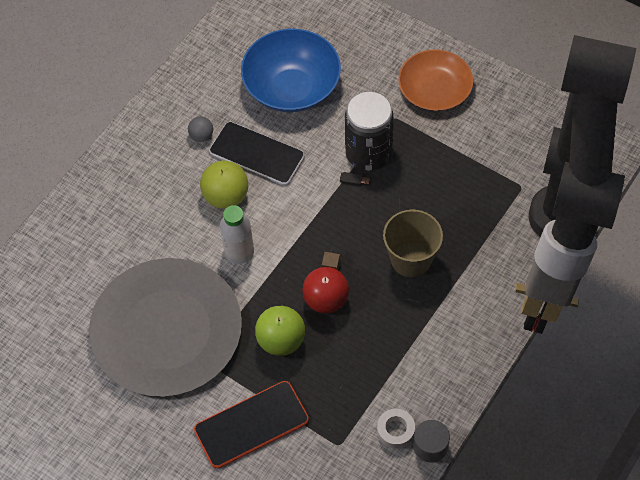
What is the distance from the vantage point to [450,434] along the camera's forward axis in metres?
1.96

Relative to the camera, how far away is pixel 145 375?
6.582 ft

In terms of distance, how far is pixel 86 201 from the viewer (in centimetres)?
217.1

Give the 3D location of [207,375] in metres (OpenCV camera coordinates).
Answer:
(-0.170, 0.205, 1.996)

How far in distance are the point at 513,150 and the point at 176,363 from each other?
663mm

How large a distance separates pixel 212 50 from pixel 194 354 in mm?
584

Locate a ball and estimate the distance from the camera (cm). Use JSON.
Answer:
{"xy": [200, 129], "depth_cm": 218.8}

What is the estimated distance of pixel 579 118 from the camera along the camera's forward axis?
1.63 m

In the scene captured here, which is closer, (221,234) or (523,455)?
(221,234)

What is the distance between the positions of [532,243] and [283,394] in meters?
0.47

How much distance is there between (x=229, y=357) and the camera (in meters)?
2.01

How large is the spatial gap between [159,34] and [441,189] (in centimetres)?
119.7

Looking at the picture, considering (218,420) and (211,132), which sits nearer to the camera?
(218,420)

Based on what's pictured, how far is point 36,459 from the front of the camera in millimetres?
1956

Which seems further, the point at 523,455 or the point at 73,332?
the point at 523,455

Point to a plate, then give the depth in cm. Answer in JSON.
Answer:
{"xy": [165, 327], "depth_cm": 205.1}

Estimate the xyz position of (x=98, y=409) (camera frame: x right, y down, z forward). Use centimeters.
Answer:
(-33.4, 25.6, 199.2)

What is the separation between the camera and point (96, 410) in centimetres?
199.1

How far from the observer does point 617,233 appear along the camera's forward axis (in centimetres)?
283.8
